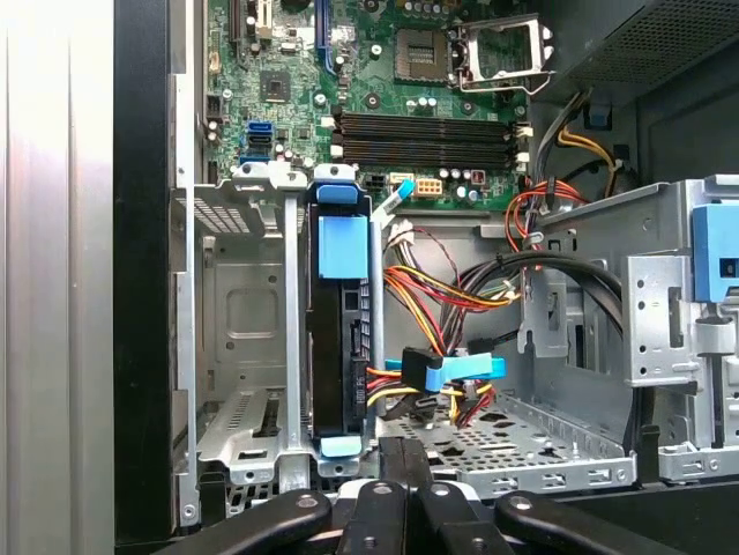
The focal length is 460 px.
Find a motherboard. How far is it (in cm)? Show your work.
Pixel: (321, 81)
Endpoints: (206, 105), (527, 105)
Apparent size = 527 − 206 = 321 px
Actual size ≈ 24.1 cm
Depth = focal length × actual size ÷ apparent size = 460 × 24.1 ÷ 321 = 34.5 cm
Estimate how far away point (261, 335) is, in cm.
33.5
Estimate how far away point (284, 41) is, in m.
0.33
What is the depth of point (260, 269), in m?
0.34
